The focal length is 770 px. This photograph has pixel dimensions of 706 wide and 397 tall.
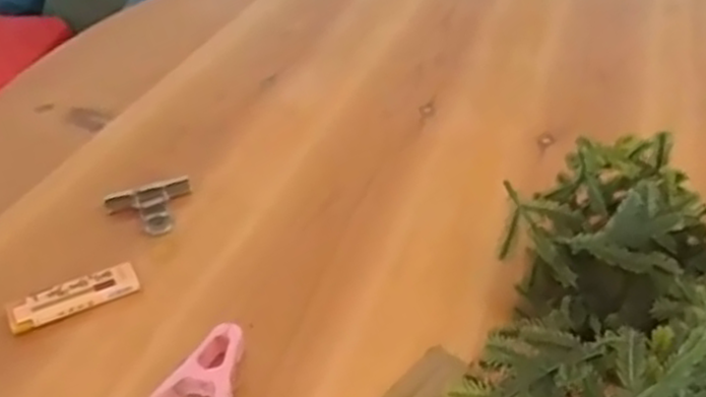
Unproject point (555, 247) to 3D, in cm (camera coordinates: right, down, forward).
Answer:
(11.9, 2.9, 45.0)

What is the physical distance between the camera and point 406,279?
503mm

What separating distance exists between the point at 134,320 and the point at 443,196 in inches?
9.34

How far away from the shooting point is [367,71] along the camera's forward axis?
0.72 m

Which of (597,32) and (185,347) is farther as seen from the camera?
(597,32)

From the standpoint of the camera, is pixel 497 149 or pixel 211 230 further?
pixel 497 149

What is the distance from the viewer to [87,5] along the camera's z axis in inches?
62.17

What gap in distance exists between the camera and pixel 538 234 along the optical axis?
470 mm

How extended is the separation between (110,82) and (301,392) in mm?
418

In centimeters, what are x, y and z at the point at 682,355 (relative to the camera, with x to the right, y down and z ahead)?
(14.9, 7.1, 34.6)

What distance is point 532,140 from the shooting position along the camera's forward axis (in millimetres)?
630

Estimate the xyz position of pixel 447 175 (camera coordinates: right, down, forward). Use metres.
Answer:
(0.073, -0.018, 0.591)

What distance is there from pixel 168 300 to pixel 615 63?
18.51 inches

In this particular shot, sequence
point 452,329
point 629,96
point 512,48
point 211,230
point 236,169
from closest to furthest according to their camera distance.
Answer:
point 452,329 < point 211,230 < point 236,169 < point 629,96 < point 512,48

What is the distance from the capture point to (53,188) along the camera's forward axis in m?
0.60

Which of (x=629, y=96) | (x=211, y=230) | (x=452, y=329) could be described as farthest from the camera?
(x=629, y=96)

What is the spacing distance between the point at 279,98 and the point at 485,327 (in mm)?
318

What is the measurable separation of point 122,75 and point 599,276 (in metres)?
0.49

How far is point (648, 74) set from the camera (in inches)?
27.69

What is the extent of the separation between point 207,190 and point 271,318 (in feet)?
0.49

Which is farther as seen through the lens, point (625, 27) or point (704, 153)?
point (625, 27)

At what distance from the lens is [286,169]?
60.4 centimetres

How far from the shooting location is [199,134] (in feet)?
2.13
